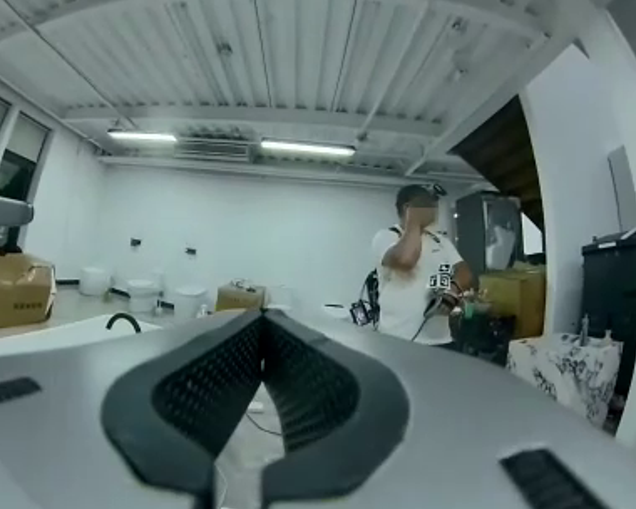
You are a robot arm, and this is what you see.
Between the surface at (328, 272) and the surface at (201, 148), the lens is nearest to the surface at (201, 148).
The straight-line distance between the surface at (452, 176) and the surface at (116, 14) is 15.4 feet.
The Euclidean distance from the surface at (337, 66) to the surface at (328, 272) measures 9.8 feet.
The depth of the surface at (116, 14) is 3.2 feet.
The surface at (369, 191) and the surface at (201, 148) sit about 9.3 feet from each other.
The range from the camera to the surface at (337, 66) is 6.1 feet.
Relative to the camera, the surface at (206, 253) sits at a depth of 13.0 feet.
